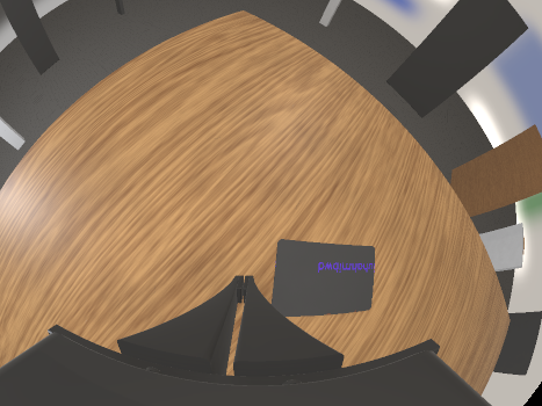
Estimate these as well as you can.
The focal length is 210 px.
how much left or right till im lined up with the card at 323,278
55 millimeters right
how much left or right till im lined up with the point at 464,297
289 millimeters right
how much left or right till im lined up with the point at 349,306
78 millimeters right
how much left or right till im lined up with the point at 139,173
76 millimeters left
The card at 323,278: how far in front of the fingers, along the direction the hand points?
~17 millimeters
